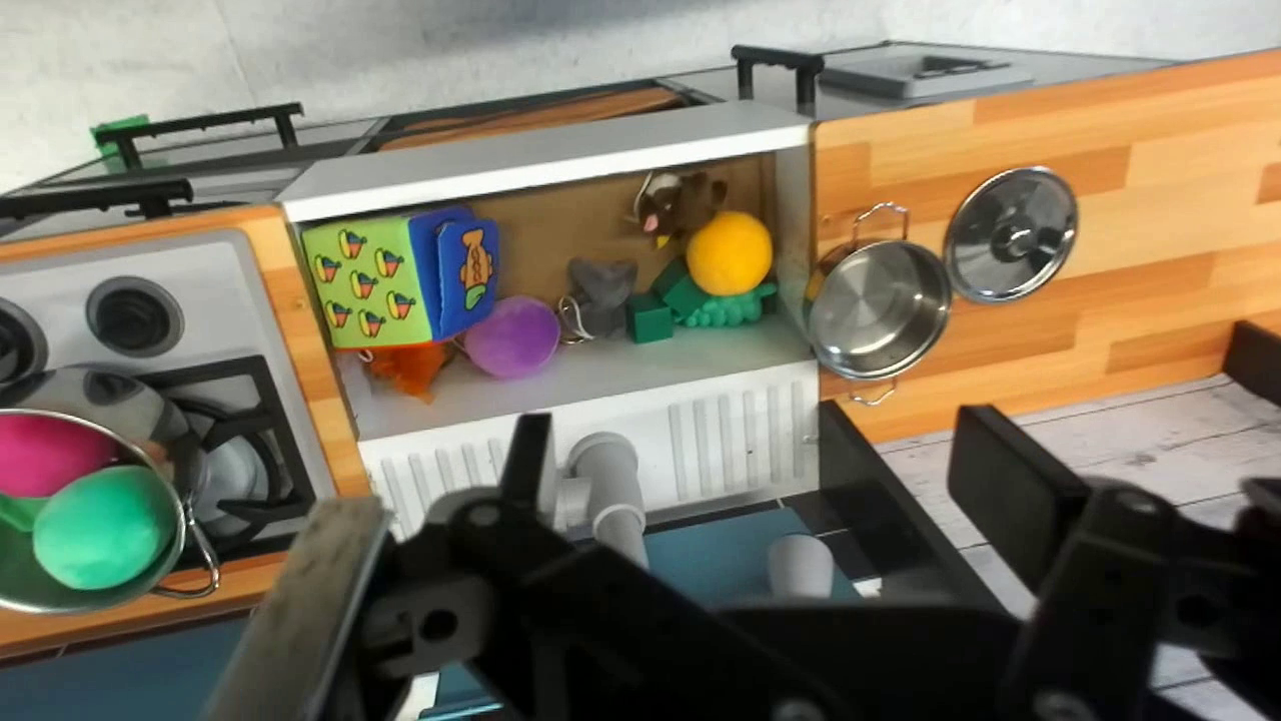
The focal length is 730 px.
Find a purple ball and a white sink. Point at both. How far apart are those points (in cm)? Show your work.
Purple ball: pixel (512, 338), depth ≈ 53.0 cm
White sink: pixel (741, 435), depth ≈ 53.3 cm
Gap across the image ≈ 17.9 cm
Depth gap = 53.3 − 53.0 = 0.3 cm
Total distance = √(gap across the image² + depth gap²) = √(17.9² + 0.3²) = 17.9 cm
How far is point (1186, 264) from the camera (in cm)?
54.0
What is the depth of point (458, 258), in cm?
48.2
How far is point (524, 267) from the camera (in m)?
0.556
